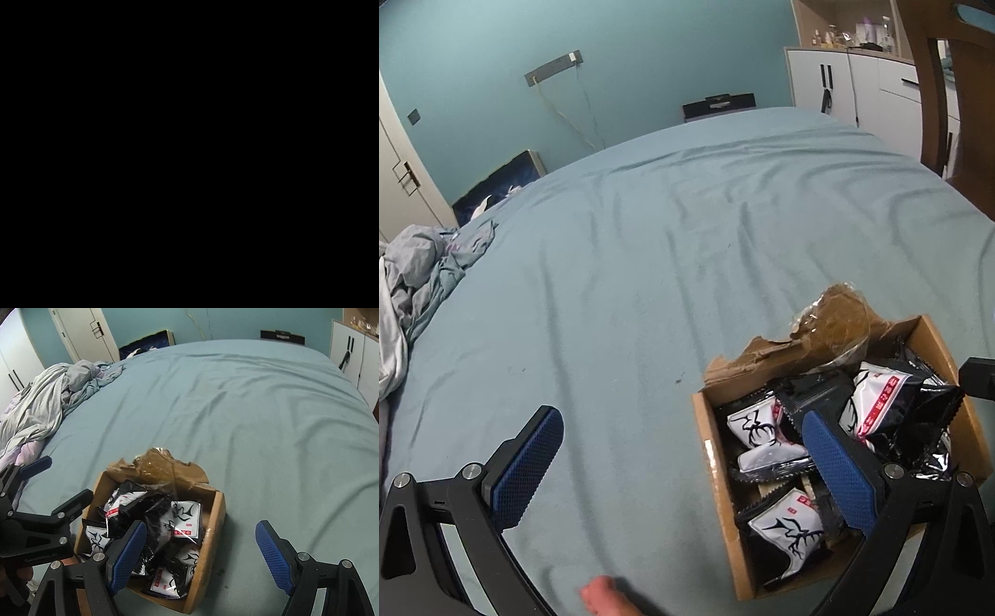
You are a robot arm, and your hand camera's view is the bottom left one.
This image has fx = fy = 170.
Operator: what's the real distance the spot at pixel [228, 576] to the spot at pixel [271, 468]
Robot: 7.2 inches
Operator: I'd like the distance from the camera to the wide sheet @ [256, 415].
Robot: 13.2 inches
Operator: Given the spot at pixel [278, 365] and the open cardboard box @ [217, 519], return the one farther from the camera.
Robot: the spot at pixel [278, 365]
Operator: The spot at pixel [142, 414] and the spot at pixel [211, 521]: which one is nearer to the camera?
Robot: the spot at pixel [211, 521]
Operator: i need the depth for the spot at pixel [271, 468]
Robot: 10.1 inches
